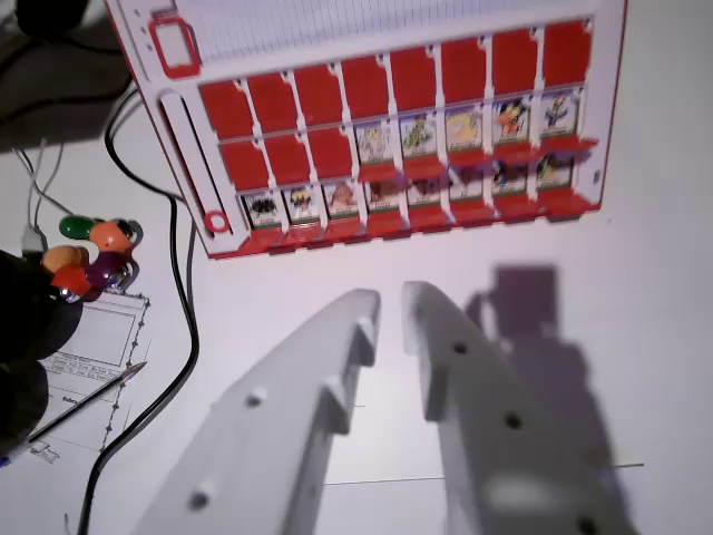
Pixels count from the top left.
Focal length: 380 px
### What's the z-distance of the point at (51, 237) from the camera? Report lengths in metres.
0.355 metres.

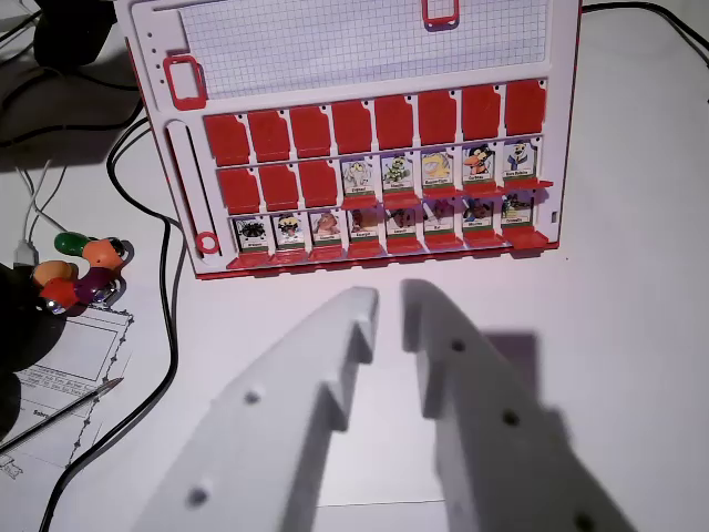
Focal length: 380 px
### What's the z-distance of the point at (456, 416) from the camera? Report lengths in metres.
0.061 metres.

